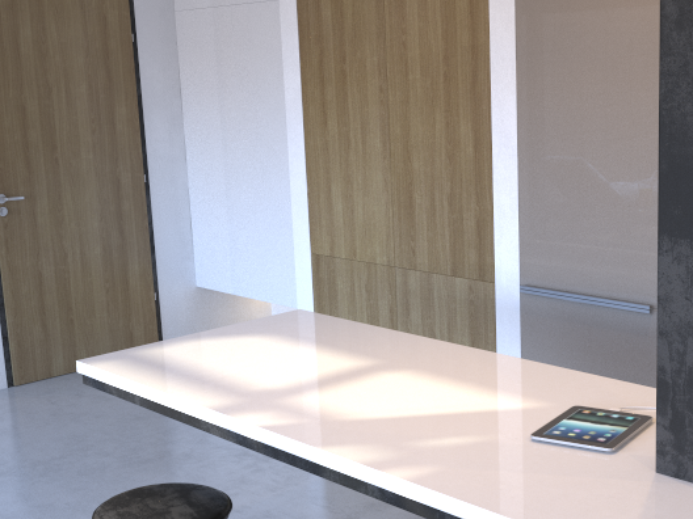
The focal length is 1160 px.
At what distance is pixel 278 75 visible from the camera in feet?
20.1

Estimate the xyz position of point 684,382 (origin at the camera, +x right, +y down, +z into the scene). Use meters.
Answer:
(0.63, 0.23, 2.18)

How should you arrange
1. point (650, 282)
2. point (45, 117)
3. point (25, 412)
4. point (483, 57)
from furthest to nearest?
point (45, 117) > point (25, 412) > point (483, 57) > point (650, 282)

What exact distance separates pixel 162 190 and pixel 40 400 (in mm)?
1489

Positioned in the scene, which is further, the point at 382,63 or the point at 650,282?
the point at 382,63

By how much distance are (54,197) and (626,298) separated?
3.56 metres

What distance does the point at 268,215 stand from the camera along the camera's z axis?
21.0 ft

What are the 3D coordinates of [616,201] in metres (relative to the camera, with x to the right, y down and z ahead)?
(0.91, -0.19, 3.96)

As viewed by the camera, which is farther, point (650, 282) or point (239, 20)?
point (239, 20)

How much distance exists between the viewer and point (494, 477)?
227cm

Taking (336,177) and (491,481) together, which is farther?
(336,177)

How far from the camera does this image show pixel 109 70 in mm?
6547

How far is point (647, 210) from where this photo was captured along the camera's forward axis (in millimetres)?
3869

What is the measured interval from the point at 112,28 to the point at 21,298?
1592 mm

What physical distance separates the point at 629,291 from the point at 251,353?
55.6 inches

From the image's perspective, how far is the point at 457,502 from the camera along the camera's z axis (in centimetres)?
217

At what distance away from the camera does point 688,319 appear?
2.15 meters

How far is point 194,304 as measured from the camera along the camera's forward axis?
710cm

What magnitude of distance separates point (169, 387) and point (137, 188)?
3894mm

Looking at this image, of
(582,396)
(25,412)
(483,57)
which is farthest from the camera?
(25,412)

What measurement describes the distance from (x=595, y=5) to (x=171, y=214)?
3589mm

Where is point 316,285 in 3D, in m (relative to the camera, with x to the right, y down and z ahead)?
(-0.13, 0.12, 5.28)

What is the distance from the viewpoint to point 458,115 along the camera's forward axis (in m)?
4.45
